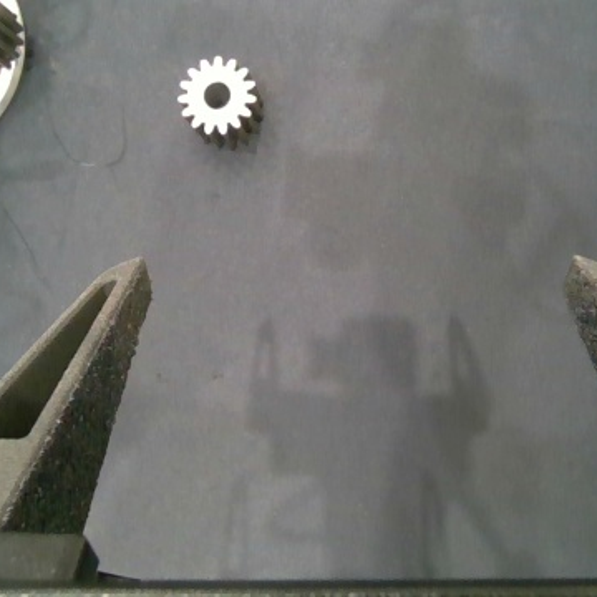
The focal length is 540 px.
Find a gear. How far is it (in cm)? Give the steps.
Position in the image: (221, 100)
Edge pixels: (193, 69), (251, 133)
Apparent span = √((251 - 193)² + (133 - 69)²) = 86 px
True span ≈ 4.4 cm
Depth = focal length × true span / apparent span = 540 × 4.4 / 86 = 27.6 cm
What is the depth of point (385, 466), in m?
0.29
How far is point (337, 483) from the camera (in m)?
0.30
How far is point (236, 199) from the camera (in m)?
0.31
